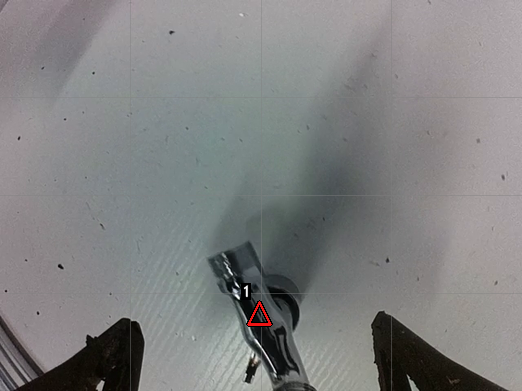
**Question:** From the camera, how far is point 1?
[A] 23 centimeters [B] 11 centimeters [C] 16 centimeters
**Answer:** [B]

